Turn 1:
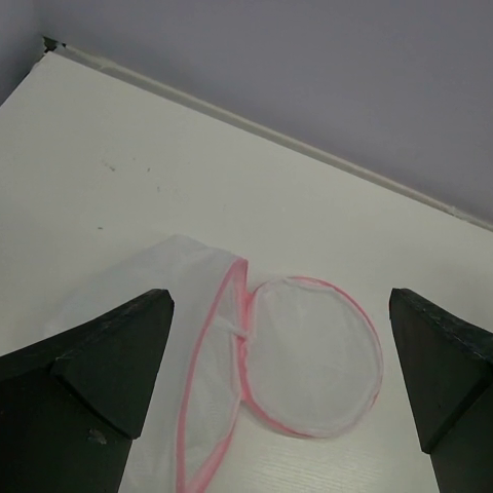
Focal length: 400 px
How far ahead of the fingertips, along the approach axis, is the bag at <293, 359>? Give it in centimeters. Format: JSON {"result_cm": 8.8}
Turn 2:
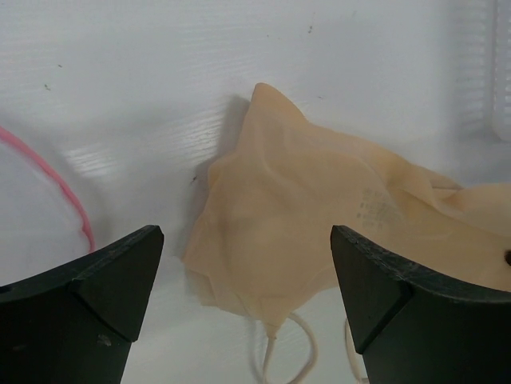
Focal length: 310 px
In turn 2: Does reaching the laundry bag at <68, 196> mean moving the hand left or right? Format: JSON {"result": "left"}
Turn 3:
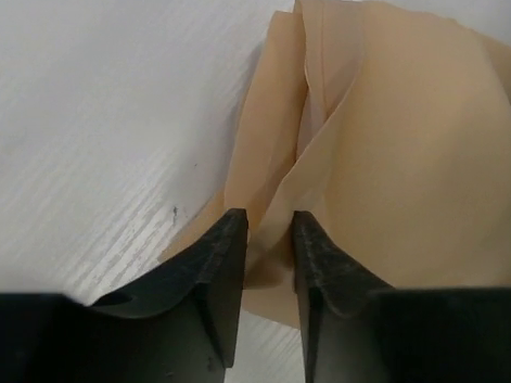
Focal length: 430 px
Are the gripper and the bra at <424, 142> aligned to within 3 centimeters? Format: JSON {"result": false}
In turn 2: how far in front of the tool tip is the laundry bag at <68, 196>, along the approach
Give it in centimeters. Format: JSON {"result_cm": 3.6}
